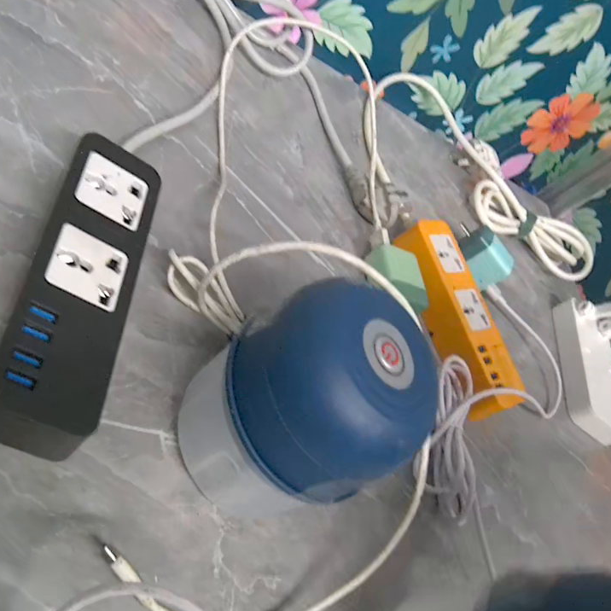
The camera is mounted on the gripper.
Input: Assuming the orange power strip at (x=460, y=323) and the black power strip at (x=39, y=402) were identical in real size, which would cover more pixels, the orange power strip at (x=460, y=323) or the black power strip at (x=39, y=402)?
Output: the black power strip
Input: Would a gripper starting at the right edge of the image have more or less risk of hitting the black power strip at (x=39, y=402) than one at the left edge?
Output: less
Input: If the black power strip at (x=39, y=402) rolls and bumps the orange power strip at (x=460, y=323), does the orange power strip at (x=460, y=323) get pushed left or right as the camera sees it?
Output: right
